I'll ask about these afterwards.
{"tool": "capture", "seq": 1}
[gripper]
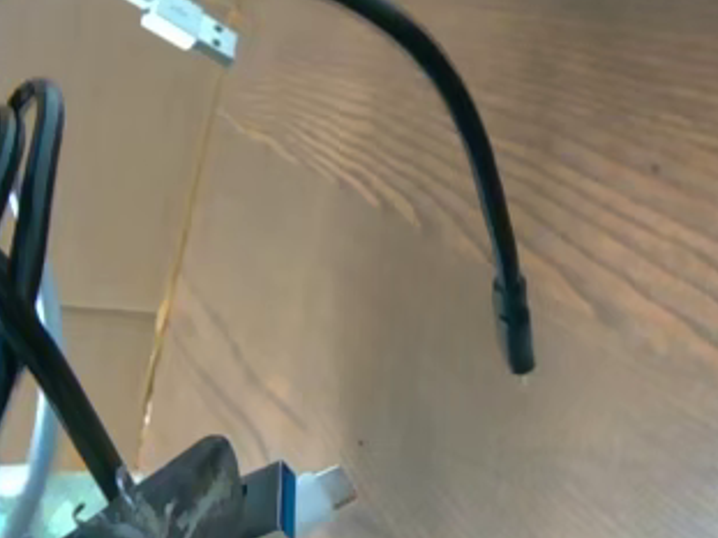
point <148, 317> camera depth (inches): 38
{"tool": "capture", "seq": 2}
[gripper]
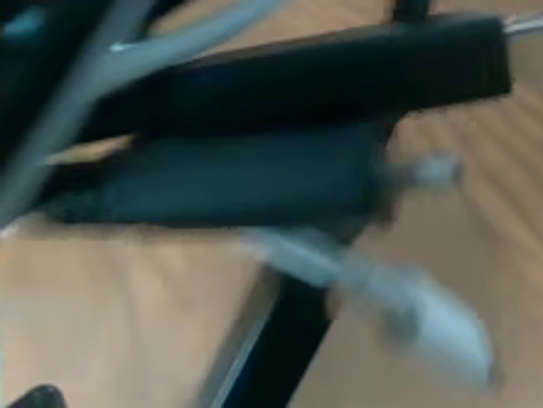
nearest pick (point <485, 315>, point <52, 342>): point <485, 315>
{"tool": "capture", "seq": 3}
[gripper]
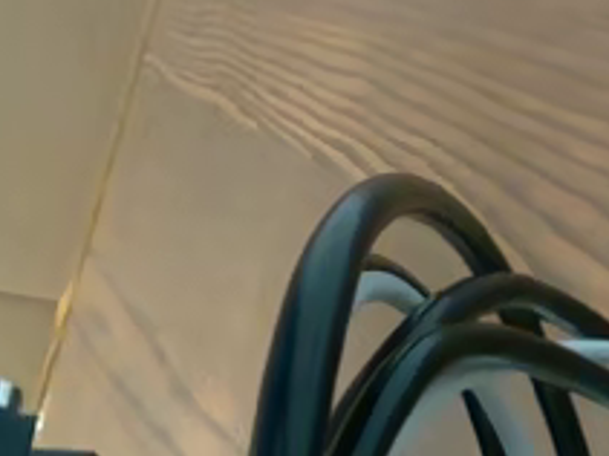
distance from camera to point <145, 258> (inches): 31
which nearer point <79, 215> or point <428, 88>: point <428, 88>
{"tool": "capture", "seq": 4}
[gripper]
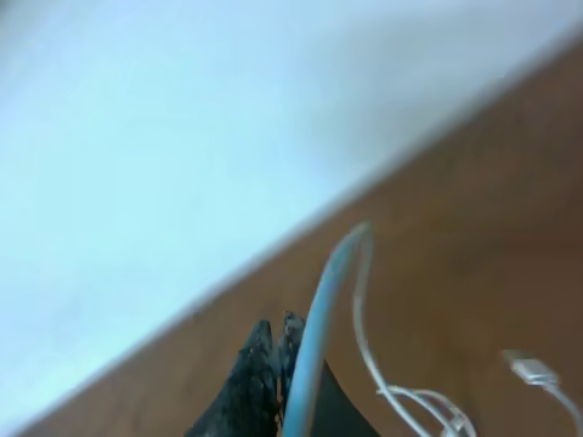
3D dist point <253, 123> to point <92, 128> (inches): 6
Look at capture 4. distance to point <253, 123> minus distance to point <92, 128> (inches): 2
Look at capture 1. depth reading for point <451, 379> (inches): 17
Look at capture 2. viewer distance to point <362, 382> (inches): 16
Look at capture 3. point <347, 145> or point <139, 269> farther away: point <139, 269>
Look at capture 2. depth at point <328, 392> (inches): 17
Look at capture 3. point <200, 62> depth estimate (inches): 30
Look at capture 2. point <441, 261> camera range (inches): 16
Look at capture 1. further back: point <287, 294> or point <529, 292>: point <287, 294>
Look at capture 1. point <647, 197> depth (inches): 12
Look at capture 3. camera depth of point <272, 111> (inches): 25
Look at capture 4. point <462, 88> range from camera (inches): 17
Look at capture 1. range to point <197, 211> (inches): 36
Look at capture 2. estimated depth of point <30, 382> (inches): 29
